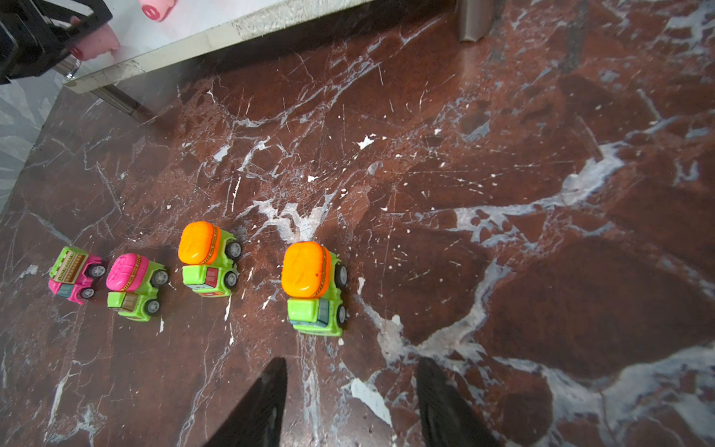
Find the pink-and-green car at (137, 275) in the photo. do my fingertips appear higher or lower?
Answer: lower
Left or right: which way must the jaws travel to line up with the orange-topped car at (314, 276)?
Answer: left
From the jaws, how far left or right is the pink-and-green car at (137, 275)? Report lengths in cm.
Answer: left 17.4 centimeters
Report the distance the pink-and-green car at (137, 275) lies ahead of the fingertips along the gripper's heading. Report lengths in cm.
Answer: 11.2 centimeters
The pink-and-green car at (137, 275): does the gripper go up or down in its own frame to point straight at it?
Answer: down
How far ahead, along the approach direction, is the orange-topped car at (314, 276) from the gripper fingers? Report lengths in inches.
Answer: 1.9 inches
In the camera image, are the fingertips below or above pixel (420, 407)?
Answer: above
